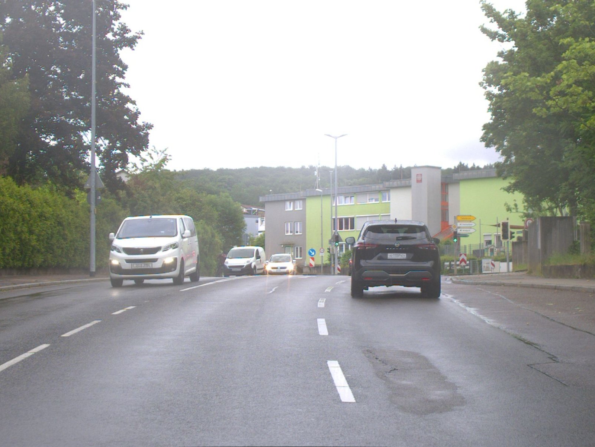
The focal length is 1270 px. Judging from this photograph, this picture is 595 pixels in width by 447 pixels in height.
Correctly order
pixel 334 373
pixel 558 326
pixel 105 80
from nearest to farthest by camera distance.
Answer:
pixel 334 373 → pixel 558 326 → pixel 105 80

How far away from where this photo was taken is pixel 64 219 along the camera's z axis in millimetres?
46544

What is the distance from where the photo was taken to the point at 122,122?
5394 cm

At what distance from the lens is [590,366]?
44.0 feet

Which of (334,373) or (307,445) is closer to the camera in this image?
(307,445)

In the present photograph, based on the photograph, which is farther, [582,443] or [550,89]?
[550,89]

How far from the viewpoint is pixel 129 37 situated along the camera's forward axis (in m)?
54.0

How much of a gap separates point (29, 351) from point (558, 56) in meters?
28.5

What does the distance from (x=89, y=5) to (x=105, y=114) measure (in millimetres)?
4514

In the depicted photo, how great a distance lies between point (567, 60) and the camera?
130 ft

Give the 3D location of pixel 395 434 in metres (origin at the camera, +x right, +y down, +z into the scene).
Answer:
(0.68, 1.46, 8.87)

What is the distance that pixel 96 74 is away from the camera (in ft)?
185

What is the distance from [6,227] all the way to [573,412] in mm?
31895

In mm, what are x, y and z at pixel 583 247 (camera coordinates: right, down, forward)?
(8626, 723, 38563)

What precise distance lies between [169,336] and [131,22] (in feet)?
131

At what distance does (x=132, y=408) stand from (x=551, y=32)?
33.6 metres

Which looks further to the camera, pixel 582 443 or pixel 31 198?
pixel 31 198

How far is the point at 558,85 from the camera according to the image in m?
38.4

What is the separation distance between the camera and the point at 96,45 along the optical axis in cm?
5058

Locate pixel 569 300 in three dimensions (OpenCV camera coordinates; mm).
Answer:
(5190, 1453, 24457)

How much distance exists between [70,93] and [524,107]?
734 inches

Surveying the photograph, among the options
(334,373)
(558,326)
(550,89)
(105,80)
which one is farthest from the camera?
(105,80)

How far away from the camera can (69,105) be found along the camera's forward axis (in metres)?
49.6
